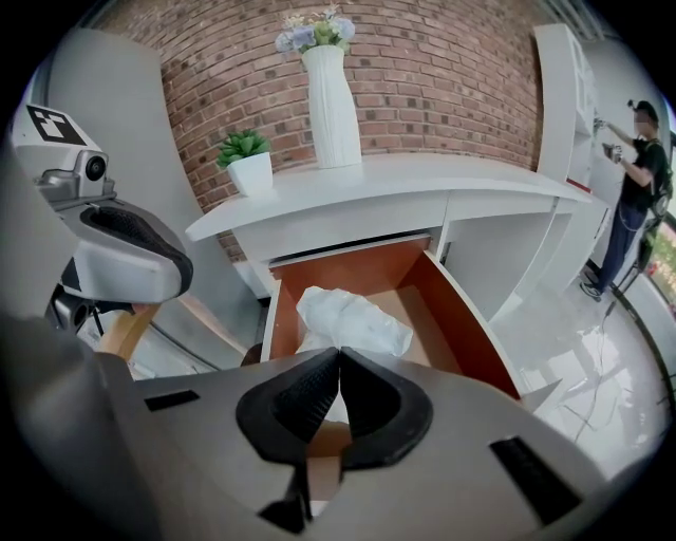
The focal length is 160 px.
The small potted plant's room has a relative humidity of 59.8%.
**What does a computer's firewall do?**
It filters network traffic to block unwanted connections.

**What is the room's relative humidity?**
59.8%

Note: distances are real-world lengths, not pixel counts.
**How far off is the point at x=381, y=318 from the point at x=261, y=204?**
I get 15.4 centimetres.

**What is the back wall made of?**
It seems to be made of reddish-brown bricks.

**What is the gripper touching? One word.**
Unclear

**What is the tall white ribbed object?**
A flower vase

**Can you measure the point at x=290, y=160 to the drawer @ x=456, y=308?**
Looks like 74.0 centimetres.

